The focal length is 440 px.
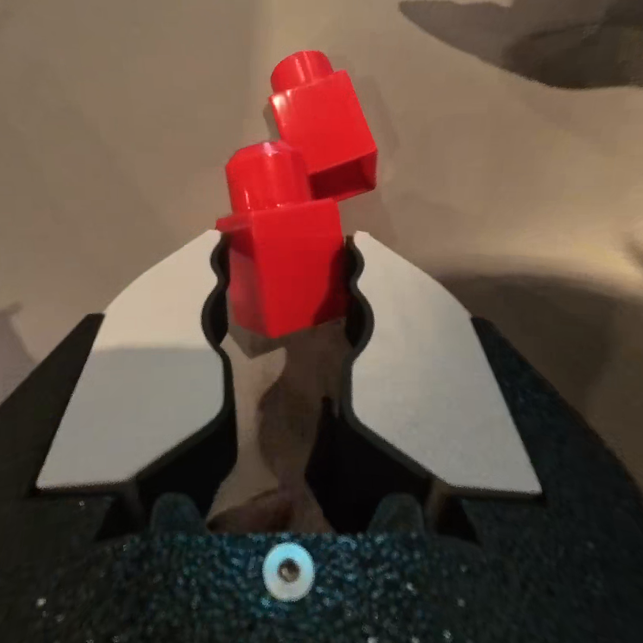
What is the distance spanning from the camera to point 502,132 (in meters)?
0.18

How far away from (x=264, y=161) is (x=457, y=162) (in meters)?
0.09

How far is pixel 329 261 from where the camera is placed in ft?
0.44

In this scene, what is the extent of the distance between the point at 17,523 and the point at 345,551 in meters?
0.04

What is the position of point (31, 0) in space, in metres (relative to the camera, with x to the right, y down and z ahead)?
(-0.168, -0.185, 0.217)

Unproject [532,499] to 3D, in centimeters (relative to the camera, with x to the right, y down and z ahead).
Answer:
(2.9, 2.4, 6.8)

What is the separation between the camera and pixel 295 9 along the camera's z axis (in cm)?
19.8

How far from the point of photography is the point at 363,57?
191 mm

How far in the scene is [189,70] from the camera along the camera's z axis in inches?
7.85

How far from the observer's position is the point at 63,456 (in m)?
0.07

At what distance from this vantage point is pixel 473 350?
9.0cm

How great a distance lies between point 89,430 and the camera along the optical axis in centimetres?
6.9

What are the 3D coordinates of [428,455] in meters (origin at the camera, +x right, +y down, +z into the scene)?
(0.016, 0.020, 0.071)

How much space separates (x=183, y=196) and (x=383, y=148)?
0.09 m

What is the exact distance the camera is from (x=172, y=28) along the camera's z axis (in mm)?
204
